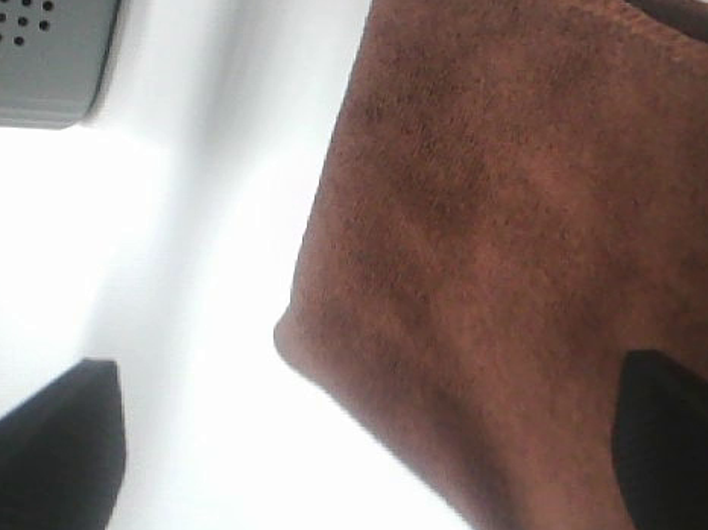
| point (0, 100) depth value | 35.7 centimeters |
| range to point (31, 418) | 9.8 centimeters |
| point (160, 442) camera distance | 34.4 centimeters |
